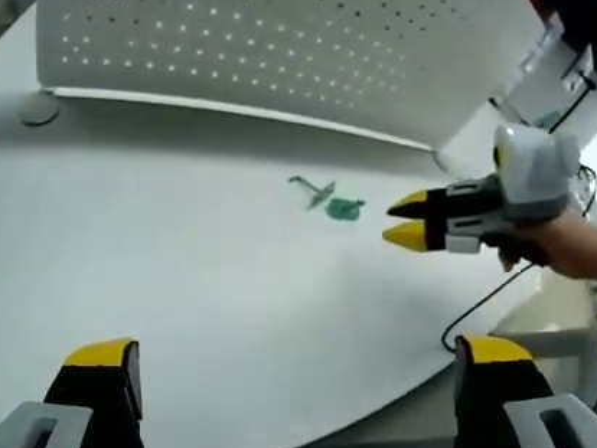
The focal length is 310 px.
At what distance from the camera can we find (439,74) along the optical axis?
405 mm

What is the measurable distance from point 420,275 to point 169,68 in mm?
391

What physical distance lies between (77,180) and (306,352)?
258 millimetres

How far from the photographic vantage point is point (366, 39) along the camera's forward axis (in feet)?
1.068

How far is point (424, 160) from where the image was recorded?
555 millimetres

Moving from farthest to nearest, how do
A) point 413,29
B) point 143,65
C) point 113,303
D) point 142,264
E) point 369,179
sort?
point 369,179, point 413,29, point 143,65, point 142,264, point 113,303

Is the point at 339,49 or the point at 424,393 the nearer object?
the point at 424,393

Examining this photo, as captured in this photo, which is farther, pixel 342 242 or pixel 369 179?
pixel 369 179

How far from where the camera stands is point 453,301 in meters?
0.369

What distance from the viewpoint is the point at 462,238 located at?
24.2 cm

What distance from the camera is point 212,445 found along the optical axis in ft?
0.568

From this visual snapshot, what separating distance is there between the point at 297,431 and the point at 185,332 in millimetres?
120

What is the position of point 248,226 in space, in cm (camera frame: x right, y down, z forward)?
(-4.8, 0.3, 29.3)

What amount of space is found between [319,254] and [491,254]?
380 mm

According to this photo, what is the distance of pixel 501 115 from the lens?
62.20 inches

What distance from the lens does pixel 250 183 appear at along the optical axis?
0.323 meters

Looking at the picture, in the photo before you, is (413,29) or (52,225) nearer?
(52,225)

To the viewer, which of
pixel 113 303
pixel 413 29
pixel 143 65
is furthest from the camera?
pixel 413 29

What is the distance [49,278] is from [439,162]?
65.6 centimetres

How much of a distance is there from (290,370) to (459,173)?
0.571 meters

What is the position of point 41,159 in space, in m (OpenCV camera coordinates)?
(-0.250, -0.057, 0.215)

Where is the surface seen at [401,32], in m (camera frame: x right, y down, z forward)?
(0.135, -0.244, 0.324)

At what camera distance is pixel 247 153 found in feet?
1.132
